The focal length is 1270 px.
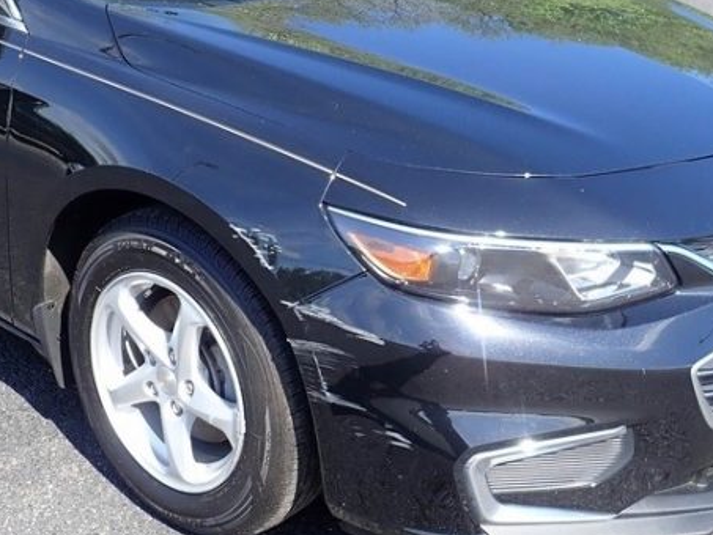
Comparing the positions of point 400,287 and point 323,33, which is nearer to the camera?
point 400,287

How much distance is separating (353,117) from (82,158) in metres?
0.66

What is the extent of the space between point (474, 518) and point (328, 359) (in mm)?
411

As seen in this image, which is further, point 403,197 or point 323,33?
point 323,33

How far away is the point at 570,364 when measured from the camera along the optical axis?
2.46 metres

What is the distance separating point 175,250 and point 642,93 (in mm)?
1135

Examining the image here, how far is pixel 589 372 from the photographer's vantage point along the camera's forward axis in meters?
2.47

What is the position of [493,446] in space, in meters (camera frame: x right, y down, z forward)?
(0.26, 0.34, 2.48)

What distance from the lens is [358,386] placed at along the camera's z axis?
251 centimetres

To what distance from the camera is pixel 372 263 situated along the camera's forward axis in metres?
2.47

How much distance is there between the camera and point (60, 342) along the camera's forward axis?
317 centimetres

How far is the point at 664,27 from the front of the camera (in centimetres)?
354

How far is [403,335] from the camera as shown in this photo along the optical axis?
2.45m

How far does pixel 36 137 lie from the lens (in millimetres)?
2970

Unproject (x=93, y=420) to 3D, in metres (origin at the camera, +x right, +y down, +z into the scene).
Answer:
(-0.65, 0.38, 3.14)

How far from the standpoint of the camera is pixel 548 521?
2.56 m

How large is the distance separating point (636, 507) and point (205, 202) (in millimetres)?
1049

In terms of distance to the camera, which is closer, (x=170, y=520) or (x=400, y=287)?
(x=400, y=287)

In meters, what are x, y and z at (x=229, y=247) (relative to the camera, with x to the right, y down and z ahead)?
(-0.26, -0.04, 2.61)

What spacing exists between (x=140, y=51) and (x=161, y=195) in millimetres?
403

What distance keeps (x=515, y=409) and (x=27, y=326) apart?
1.37 metres
